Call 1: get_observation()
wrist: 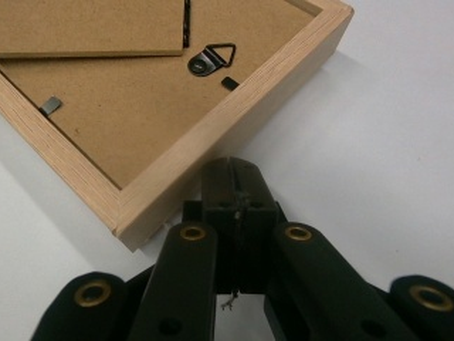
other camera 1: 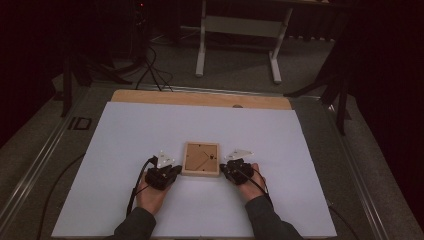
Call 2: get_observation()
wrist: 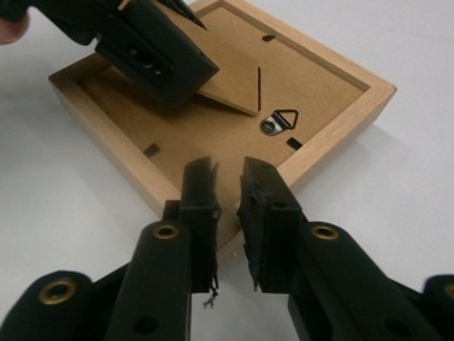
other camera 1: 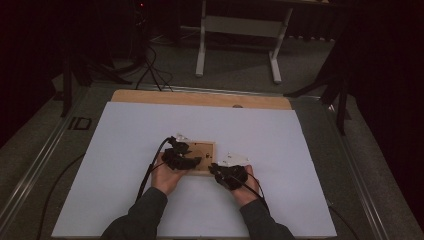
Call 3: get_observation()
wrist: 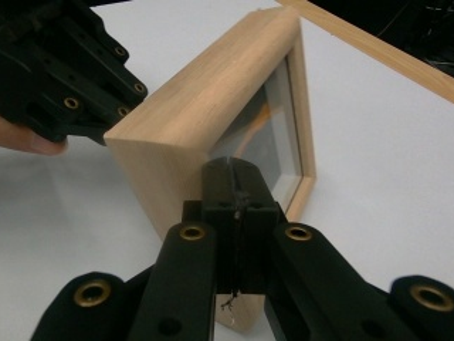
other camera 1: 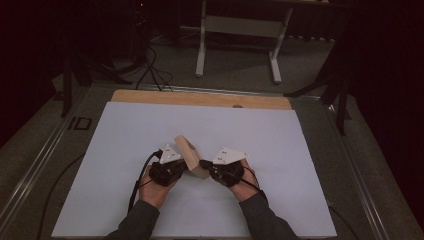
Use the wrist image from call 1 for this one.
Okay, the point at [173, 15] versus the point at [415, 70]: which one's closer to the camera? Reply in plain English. The point at [173, 15].
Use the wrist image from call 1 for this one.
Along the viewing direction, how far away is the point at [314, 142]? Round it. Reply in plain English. Looks like 13 centimetres.
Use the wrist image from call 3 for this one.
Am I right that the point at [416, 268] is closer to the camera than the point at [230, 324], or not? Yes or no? No
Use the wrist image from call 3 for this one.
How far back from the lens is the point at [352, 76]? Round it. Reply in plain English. Somewhere near 36 centimetres.
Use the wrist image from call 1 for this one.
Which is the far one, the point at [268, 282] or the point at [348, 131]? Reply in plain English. The point at [348, 131], by depth.
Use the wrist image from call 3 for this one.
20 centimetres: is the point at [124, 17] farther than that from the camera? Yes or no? Yes
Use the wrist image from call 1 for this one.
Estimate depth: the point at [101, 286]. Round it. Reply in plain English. About 6 centimetres.
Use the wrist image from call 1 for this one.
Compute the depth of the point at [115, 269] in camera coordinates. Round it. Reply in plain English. Roughly 10 centimetres.
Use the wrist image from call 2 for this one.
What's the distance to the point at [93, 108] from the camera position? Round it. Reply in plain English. Its depth is about 13 centimetres.
